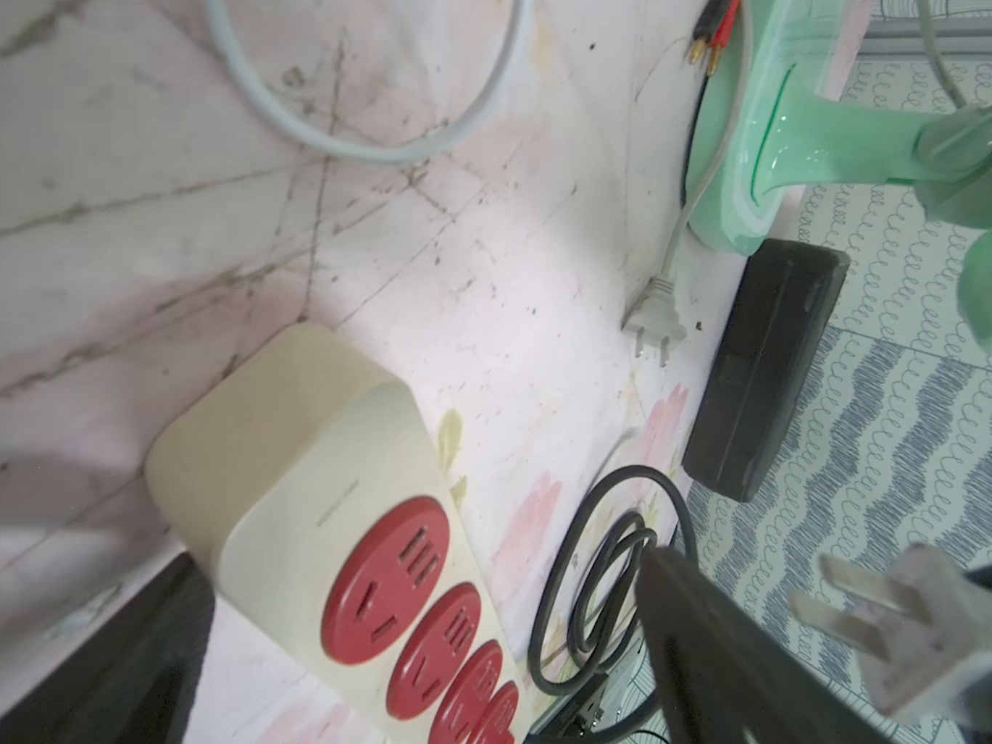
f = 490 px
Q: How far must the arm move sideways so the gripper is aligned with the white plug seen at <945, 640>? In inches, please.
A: right: 3.4 inches
